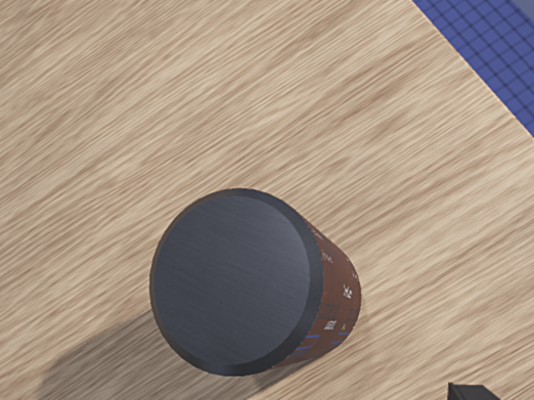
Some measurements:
Does reaching the spot at pixel (476, 339) mean moving the hand left or right? Looks like right.
Along the approach axis only, how far from the fingertips to the can? [mm] The can: 63 millimetres.
What's the fingertip-to-target distance if the target is the spot at pixel (504, 123)? [mm] Estimated at 237 millimetres.
